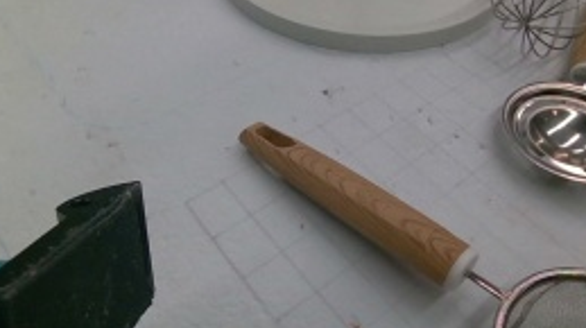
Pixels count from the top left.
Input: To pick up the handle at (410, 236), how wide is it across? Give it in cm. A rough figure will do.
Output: 2 cm
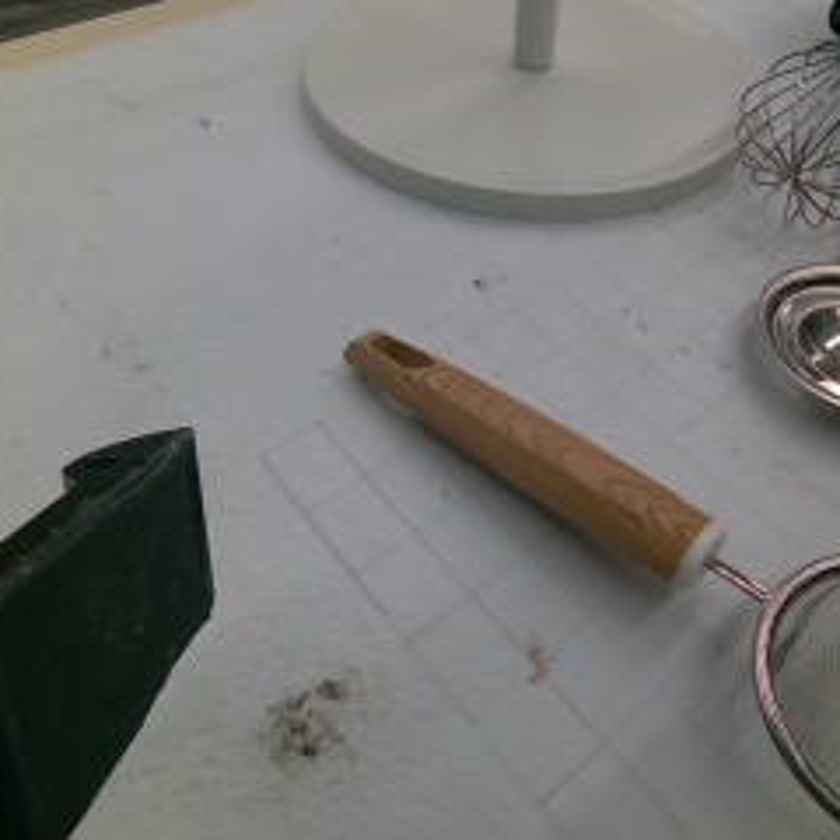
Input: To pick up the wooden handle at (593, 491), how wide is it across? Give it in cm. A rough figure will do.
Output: 2 cm
